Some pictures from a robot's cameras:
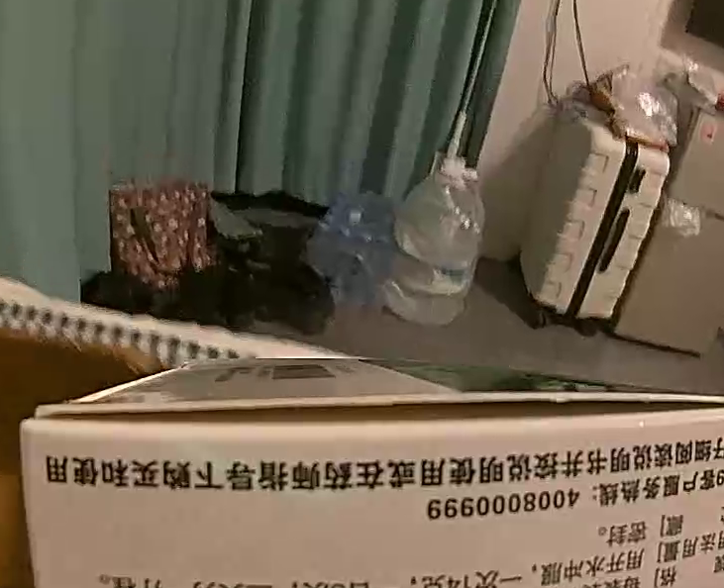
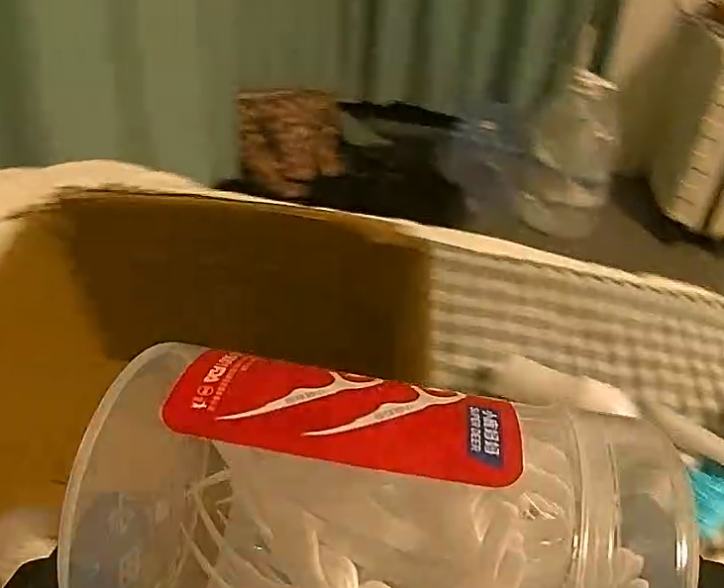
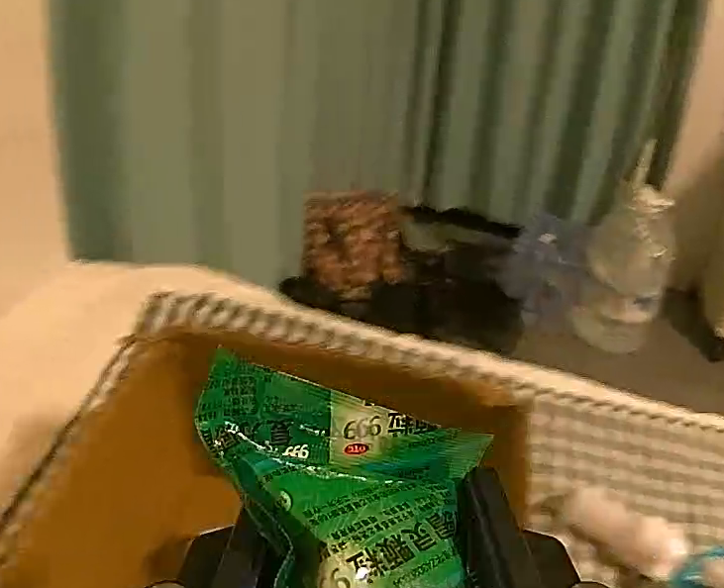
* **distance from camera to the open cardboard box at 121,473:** 1.0 feet
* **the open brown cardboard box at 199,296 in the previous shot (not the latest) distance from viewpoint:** 1.2 feet
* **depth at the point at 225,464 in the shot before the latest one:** 0.3 feet
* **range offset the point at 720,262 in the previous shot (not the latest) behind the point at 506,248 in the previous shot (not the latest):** 3.4 feet
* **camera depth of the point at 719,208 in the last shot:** 5.5 feet
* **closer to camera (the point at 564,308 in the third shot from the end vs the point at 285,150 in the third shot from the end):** the point at 564,308 in the third shot from the end
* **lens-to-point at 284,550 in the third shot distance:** 0.3 feet
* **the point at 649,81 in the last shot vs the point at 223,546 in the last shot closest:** the point at 223,546 in the last shot
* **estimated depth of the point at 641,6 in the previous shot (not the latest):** 5.0 feet
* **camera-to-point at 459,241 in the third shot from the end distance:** 4.9 feet
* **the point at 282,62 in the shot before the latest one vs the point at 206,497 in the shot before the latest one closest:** the point at 206,497 in the shot before the latest one
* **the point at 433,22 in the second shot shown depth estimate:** 5.9 feet
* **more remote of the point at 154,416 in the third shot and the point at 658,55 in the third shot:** the point at 658,55 in the third shot
